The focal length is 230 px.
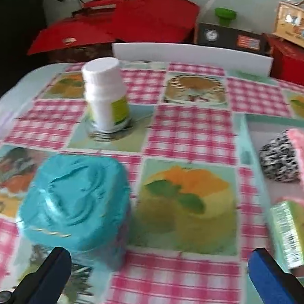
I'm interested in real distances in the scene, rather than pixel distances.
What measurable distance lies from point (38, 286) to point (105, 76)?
0.803 ft

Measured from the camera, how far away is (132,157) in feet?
0.944

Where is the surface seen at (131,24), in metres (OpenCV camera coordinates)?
(-0.053, -0.326, 0.504)

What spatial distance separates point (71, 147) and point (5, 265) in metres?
0.184

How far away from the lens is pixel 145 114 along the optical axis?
35.8 cm

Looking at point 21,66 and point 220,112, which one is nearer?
point 220,112

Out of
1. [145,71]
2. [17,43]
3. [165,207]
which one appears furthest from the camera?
[17,43]

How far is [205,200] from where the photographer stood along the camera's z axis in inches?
9.33

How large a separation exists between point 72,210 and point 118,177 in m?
0.041

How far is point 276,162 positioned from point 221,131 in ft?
0.338

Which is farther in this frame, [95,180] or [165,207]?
[165,207]

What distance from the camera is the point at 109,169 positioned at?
16.5 centimetres

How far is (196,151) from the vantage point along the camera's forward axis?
29.2cm

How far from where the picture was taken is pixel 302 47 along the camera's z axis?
22.68 inches

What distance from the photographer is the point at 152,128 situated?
1.082 ft

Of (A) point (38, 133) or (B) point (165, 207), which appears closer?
(B) point (165, 207)

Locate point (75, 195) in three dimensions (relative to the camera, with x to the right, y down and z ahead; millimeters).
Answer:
(-54, 29, 148)

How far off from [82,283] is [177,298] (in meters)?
0.091

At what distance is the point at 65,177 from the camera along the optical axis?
0.524ft

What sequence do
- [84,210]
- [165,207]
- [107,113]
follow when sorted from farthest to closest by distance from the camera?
[107,113] > [165,207] > [84,210]

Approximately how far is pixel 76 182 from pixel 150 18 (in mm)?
483

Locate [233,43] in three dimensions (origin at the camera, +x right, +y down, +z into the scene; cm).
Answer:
(19.4, -27.2, 48.0)

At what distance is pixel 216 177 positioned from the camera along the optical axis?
0.258 meters
